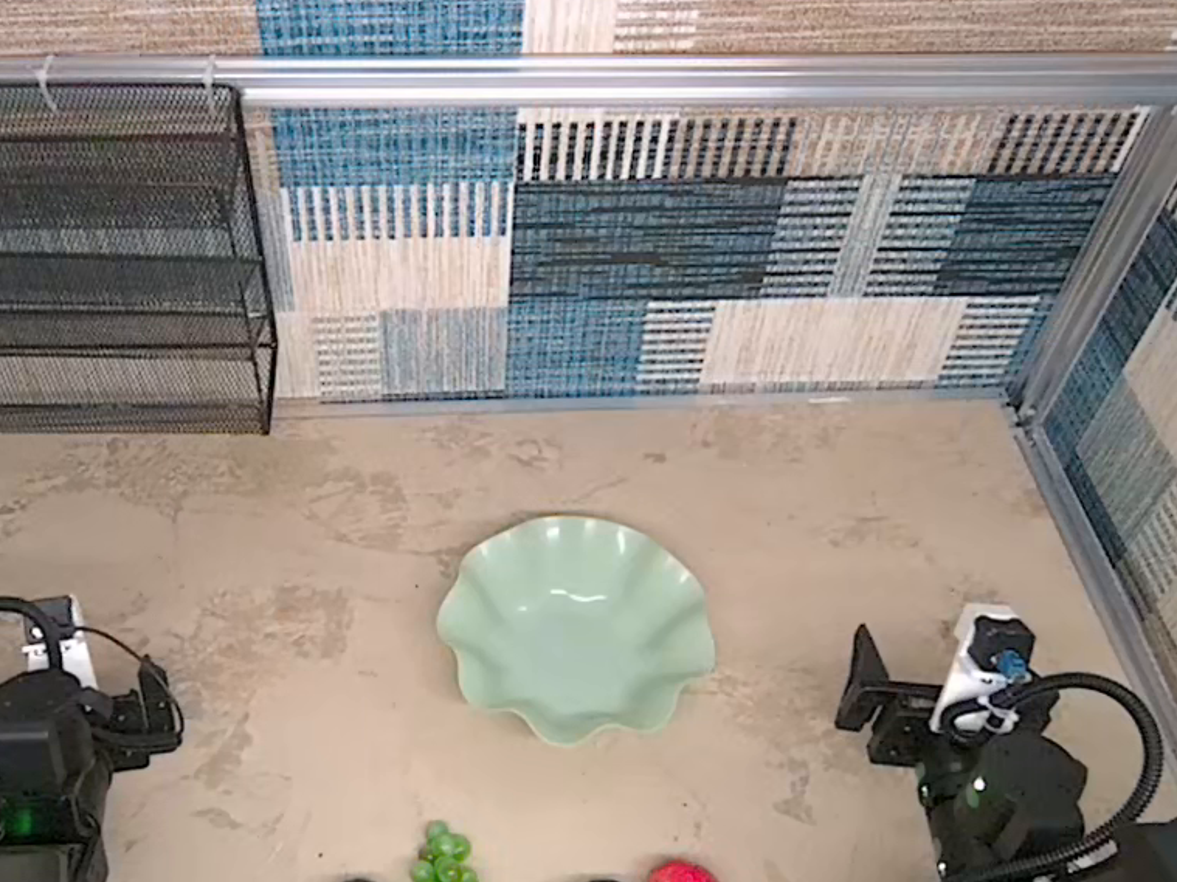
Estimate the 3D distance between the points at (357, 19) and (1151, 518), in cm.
83.8
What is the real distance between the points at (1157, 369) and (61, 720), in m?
0.995
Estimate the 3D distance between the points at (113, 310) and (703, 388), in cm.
62.3
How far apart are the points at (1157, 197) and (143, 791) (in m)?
1.031
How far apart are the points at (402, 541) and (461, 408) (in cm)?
20.6
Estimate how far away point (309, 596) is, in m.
1.092
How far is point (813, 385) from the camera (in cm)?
127.4
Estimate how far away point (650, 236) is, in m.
1.121
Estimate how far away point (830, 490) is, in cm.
116.9
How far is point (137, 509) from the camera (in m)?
1.163
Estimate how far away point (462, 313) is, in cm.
119.1
